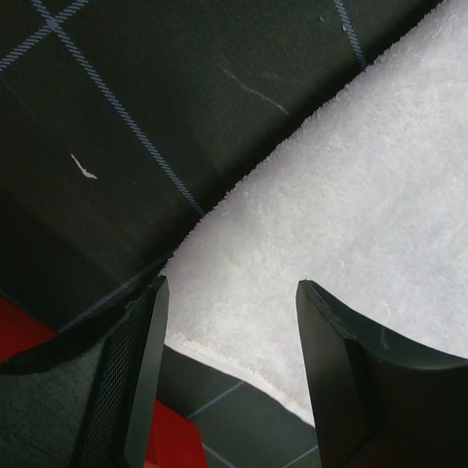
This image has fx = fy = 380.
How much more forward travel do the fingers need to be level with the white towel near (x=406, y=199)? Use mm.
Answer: around 62 mm
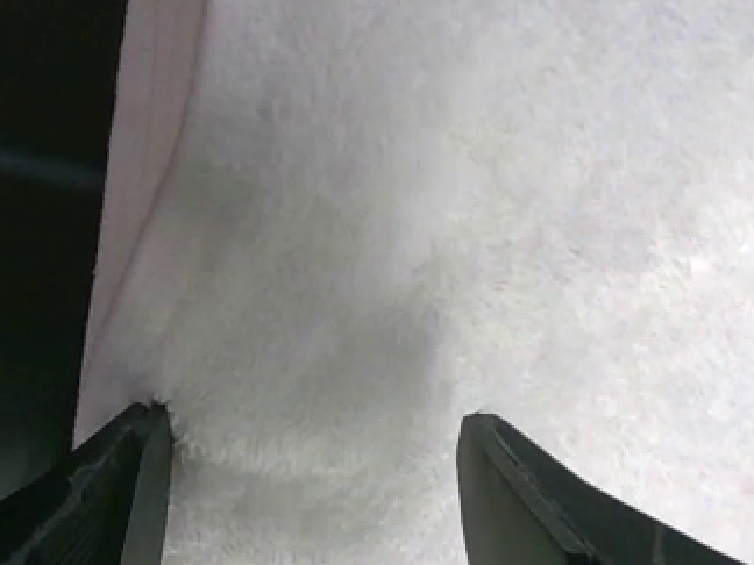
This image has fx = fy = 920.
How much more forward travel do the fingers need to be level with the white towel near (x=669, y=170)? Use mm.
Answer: around 50 mm
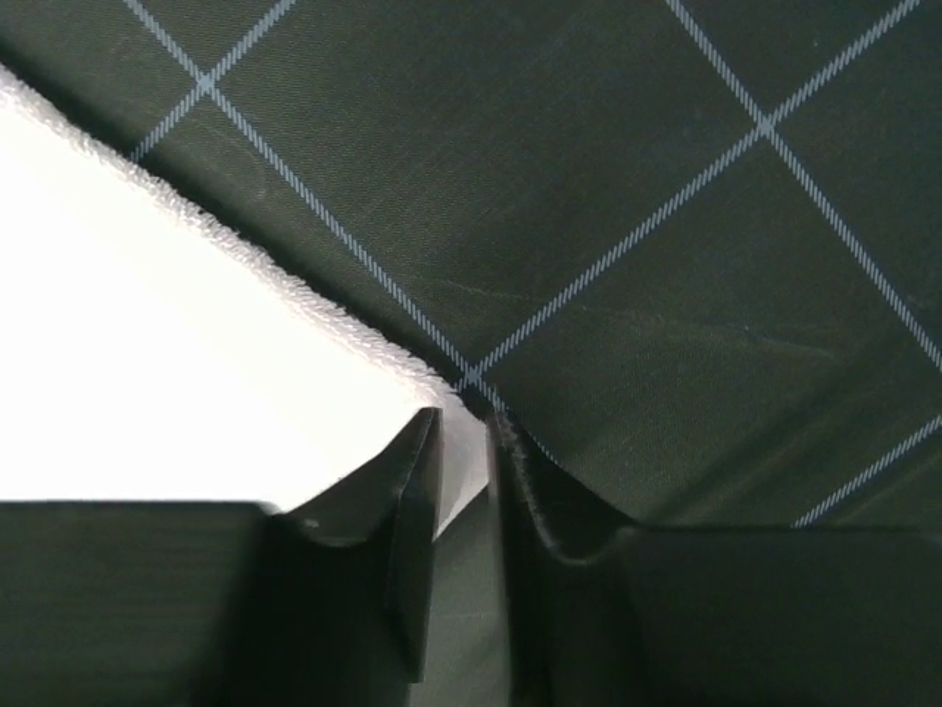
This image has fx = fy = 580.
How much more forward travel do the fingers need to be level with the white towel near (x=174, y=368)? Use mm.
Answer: around 19 mm
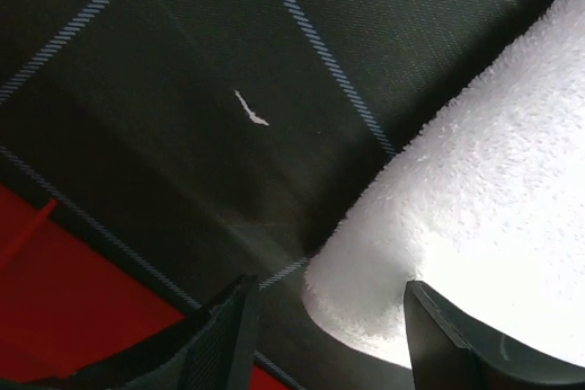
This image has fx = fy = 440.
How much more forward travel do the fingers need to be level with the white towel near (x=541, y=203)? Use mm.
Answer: around 9 mm
